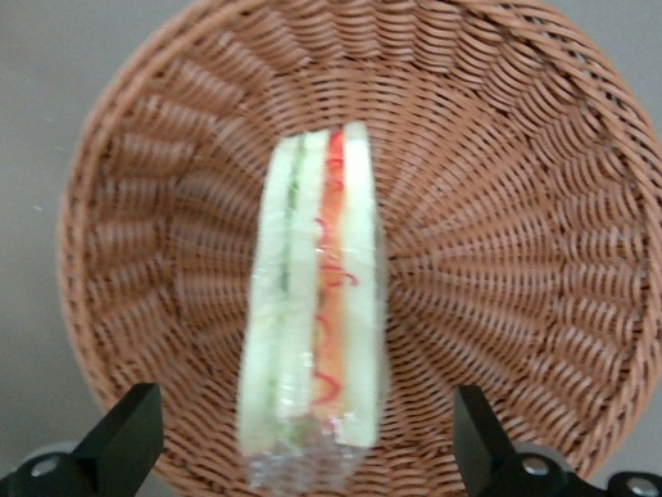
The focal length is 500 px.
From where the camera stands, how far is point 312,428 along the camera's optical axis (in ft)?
0.56

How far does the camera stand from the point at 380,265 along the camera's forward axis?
218 millimetres

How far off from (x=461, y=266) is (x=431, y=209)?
35 mm

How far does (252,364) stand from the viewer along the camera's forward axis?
0.596 ft

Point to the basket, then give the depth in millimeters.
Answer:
(536,240), 259 millimeters

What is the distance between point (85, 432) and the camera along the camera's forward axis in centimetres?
32.9

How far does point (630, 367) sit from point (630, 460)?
4.39 inches

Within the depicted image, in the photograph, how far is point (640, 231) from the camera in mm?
218

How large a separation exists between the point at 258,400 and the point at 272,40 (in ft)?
0.54

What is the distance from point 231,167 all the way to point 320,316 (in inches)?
4.73

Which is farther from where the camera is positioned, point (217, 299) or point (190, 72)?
point (217, 299)

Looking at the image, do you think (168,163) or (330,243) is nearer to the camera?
(330,243)

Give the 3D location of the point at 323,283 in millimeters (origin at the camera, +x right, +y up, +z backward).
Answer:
(-3, -13, -195)

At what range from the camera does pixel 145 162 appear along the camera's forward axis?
25.5 cm

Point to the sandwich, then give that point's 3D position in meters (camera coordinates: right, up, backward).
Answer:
(316, 303), at (-0.005, -0.021, -0.190)

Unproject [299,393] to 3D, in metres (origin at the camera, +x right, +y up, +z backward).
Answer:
(-0.011, -0.050, -0.173)

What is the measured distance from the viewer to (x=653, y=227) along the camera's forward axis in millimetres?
211

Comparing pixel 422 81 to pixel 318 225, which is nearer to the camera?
pixel 318 225

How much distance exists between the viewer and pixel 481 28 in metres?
0.21
